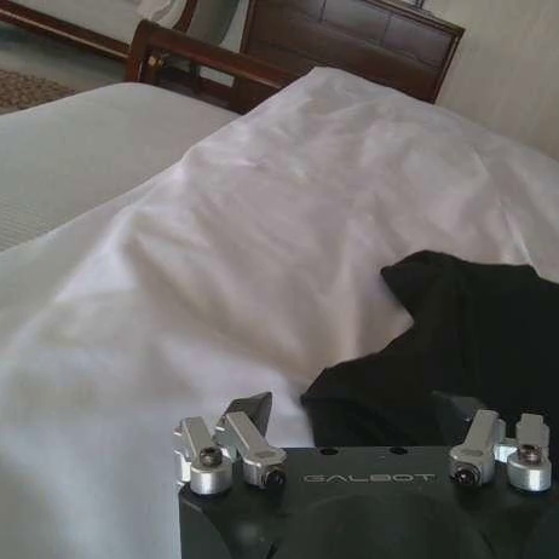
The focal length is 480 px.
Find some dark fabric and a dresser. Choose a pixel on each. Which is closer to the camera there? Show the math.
Dark fabric: pixel (513, 339), depth ≈ 35.7 cm
Dresser: pixel (390, 42), depth ≈ 261.6 cm
Compare the depths: 35.7 < 261.6
Answer: dark fabric
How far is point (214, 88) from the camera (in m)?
3.221
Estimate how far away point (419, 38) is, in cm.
259.1
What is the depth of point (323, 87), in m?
1.094
